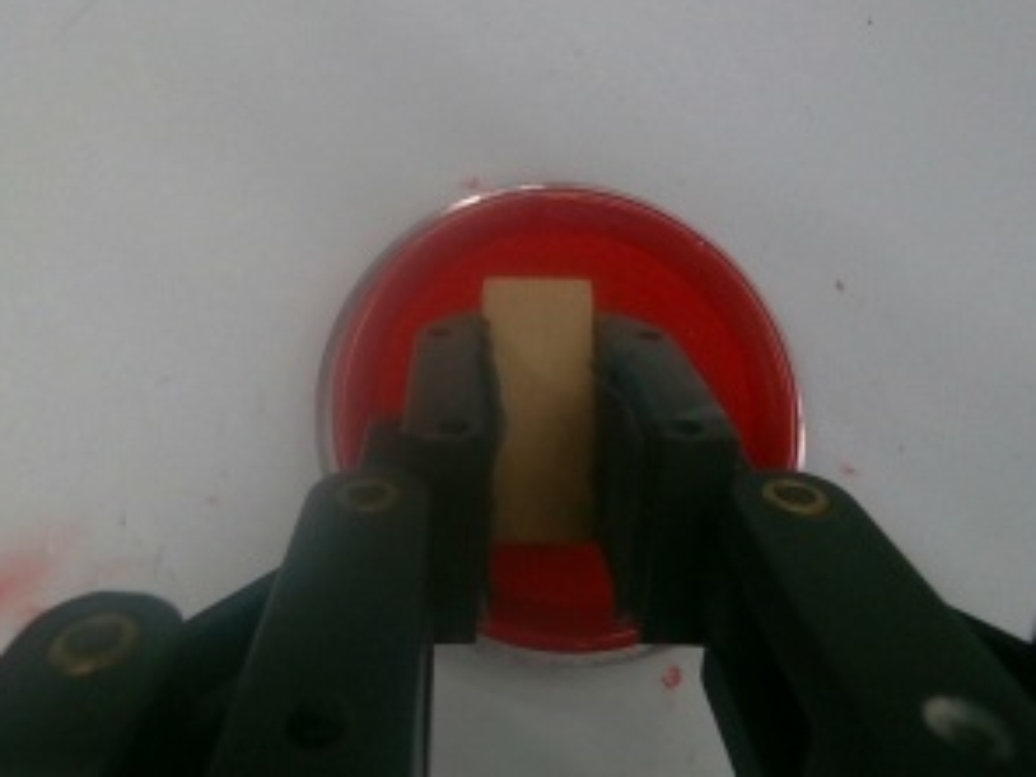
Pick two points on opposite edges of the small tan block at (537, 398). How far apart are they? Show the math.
Actual size ≈ 3.5 cm
Edges: (537, 278), (537, 544)
Size in the image = 544 − 278 = 266 px
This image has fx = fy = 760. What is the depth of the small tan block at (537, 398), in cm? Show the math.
Depth = focal length × actual size / size in the image = 760 × 3.5 / 266 = 10.0 cm
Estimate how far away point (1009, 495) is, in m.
0.139
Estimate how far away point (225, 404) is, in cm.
13.3
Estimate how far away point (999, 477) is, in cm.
14.0
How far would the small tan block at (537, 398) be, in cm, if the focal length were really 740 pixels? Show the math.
Depth = focal length × actual size / size in the image = 740 × 3.5 / 266 = 9.7 cm
